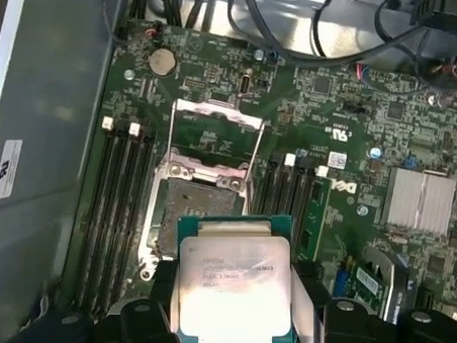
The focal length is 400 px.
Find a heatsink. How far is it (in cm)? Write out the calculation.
Position in the image: (421, 202)
Edges: (386, 194), (451, 207)
Span in the image = √((451 − 386)² + (207 − 194)²) = 66 px
Real span ≈ 4.7 cm
Distance from the camera = focal length × real span / span in the image = 400 × 4.7 / 66 = 28.5 cm
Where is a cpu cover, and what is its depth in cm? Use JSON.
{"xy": [214, 108], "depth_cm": 30.7}
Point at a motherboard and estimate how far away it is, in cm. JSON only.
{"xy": [346, 106], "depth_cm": 30.3}
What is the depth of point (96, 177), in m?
0.304
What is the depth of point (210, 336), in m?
0.154
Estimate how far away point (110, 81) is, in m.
0.311
